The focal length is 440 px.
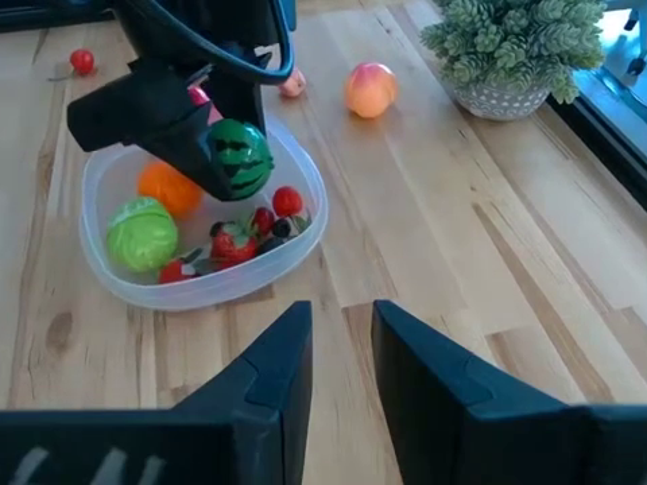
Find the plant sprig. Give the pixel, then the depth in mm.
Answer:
(514, 49), 358 mm

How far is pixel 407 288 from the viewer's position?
0.33 m

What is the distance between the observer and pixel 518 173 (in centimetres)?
40.8

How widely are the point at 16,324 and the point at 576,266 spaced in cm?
41.8

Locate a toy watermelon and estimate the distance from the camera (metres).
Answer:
(237,159), 0.263 metres

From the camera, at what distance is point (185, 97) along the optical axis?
22.9cm

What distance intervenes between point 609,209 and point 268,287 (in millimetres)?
298

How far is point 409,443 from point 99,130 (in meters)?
0.22

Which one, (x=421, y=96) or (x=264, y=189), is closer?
(x=264, y=189)

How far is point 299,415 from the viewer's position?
0.08 meters

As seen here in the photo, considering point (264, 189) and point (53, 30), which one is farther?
point (53, 30)

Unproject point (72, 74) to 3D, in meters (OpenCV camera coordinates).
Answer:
(-0.287, -0.191, 0.487)

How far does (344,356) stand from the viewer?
295mm

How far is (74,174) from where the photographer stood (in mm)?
391

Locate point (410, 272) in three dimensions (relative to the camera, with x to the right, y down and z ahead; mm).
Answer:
(66, 23, 338)

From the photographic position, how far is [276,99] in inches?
18.43

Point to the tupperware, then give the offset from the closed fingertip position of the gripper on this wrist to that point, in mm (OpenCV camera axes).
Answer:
(123, 275), offset (-147, 4, 192)

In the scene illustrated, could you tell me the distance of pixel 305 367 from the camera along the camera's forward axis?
0.270ft

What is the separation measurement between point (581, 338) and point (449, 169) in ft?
0.59

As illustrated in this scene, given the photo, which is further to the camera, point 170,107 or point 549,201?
point 549,201
